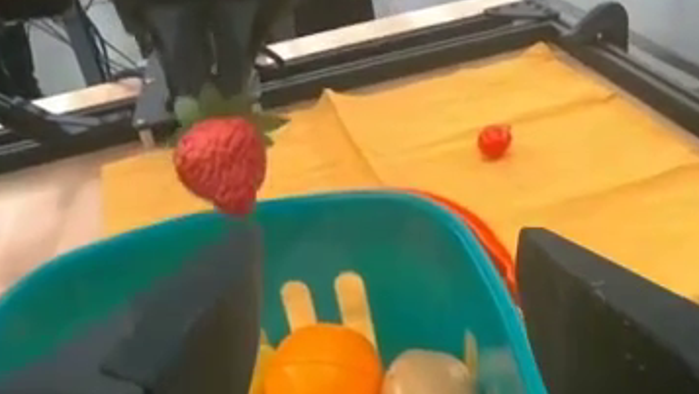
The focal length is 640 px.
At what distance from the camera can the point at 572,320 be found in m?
0.09

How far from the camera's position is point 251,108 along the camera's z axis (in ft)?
0.78

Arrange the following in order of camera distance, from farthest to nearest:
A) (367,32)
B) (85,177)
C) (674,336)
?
(367,32), (85,177), (674,336)

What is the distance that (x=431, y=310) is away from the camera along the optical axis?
0.29 m

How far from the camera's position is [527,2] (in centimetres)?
70.0

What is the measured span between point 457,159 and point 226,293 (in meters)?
0.42

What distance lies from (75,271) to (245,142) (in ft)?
0.41

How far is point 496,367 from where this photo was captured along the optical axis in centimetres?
24.5

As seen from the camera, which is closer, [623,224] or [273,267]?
[273,267]

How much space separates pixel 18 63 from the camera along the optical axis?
186.3cm

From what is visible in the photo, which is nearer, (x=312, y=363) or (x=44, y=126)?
(x=312, y=363)

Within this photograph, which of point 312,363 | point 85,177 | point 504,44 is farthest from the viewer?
point 504,44

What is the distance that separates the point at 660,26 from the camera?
2.53m

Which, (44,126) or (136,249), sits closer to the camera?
(136,249)

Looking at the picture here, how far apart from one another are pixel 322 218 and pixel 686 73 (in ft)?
7.42

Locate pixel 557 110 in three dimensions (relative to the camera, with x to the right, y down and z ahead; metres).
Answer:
(0.170, -0.071, 0.525)

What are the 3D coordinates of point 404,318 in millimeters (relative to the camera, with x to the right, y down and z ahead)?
(26, 57, 306)

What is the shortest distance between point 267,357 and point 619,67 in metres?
0.41

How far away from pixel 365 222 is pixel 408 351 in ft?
0.21

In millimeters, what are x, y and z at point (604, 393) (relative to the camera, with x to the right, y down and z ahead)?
(32, 24, 83)

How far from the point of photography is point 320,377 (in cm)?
27.7

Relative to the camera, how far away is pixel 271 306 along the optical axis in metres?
0.31

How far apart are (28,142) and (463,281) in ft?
1.61
